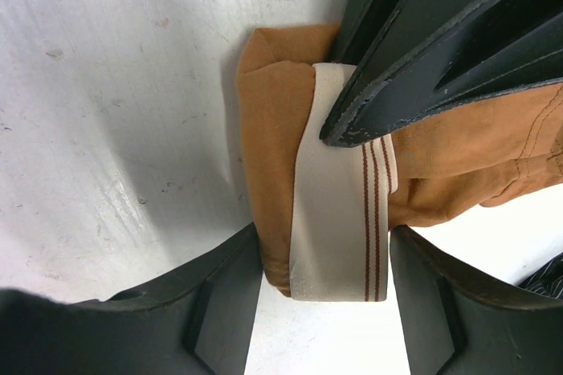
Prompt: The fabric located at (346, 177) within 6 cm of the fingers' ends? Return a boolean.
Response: true

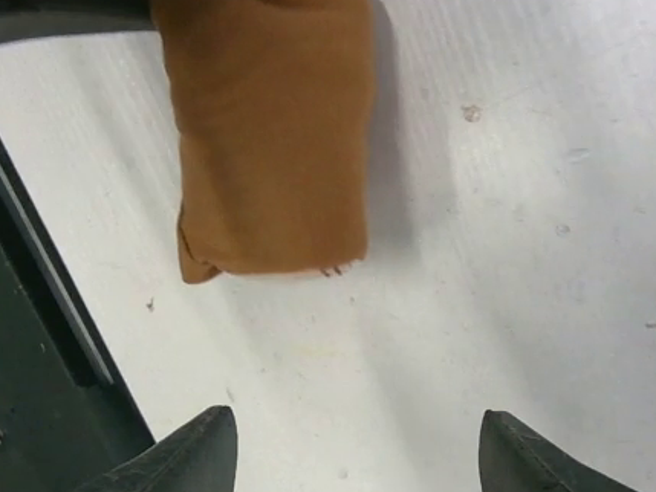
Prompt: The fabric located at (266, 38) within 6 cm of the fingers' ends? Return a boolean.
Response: false

